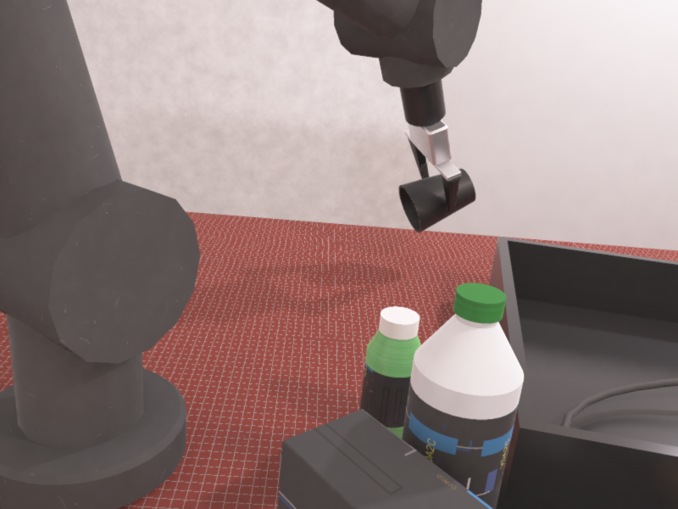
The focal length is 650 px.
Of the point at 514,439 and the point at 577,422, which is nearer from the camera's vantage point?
the point at 514,439

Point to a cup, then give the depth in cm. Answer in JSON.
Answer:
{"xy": [432, 199], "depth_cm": 82.2}

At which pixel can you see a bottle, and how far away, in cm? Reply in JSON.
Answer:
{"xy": [466, 394], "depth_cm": 37.9}

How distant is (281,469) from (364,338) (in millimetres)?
293

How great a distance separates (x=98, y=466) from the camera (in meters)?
0.41

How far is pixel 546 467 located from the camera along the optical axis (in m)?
0.43

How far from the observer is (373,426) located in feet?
1.33

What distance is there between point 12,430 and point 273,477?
0.588 feet

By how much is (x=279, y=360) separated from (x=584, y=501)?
11.63 inches

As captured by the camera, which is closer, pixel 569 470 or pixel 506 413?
pixel 506 413

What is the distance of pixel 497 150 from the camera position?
189.3 centimetres

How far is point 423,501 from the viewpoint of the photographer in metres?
0.35

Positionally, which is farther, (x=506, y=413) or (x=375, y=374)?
(x=375, y=374)

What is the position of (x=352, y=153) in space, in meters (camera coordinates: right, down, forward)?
(0.062, -0.444, 2.881)

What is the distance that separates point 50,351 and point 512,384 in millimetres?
281

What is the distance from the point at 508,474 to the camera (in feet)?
1.43

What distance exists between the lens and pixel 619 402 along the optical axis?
0.60 m

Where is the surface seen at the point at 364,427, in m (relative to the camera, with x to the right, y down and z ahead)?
(0.015, 0.107, 0.402)

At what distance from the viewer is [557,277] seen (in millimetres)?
782
